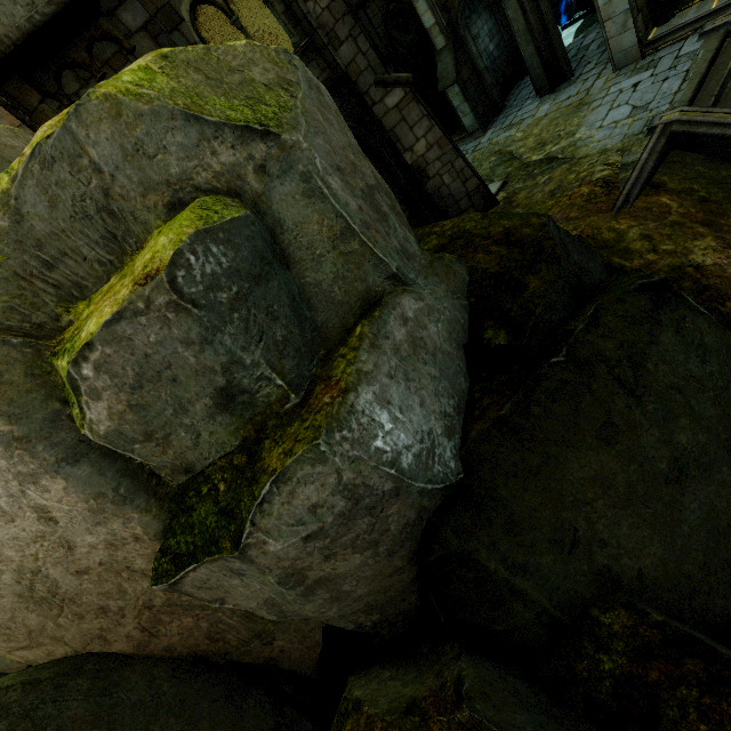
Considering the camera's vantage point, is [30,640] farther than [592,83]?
No

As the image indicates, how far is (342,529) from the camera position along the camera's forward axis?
2.62m

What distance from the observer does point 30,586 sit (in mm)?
3088

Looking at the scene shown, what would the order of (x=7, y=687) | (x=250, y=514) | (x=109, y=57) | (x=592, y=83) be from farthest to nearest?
(x=592, y=83) > (x=109, y=57) > (x=7, y=687) > (x=250, y=514)

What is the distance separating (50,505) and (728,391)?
20.1ft

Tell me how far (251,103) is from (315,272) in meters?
1.48

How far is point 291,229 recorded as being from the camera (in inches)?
121

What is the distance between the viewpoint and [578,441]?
10.5 ft

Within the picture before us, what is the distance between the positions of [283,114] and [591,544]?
445 centimetres

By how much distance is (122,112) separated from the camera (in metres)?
2.65

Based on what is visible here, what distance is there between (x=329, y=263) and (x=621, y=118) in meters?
11.8

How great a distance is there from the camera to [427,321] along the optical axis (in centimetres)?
346

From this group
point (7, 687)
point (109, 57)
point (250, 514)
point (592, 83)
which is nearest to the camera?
point (250, 514)

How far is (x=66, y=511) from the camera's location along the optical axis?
2.84 m

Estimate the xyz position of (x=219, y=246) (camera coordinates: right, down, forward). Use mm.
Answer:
(-1009, -827, 2531)

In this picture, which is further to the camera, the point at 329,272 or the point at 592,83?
the point at 592,83

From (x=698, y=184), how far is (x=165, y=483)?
11543mm

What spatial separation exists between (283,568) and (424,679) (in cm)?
161

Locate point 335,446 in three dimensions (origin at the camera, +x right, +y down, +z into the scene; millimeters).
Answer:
(-199, 530, 2404)

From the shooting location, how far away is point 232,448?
2.81 meters

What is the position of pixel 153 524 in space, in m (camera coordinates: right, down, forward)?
(-1.75, 1.32, 3.02)

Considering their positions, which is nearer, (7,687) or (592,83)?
(7,687)

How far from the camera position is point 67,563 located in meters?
3.04
